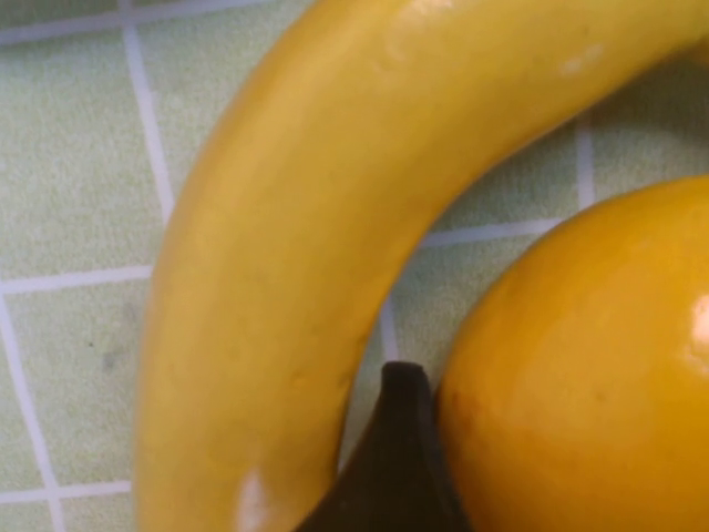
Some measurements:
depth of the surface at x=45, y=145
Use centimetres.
13

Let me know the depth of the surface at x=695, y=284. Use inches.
3

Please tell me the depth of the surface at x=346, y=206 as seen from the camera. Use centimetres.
9

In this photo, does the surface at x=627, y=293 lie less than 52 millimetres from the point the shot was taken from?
No

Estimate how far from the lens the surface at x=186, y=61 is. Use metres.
0.13

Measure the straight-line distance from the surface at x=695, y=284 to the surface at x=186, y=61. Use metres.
0.09

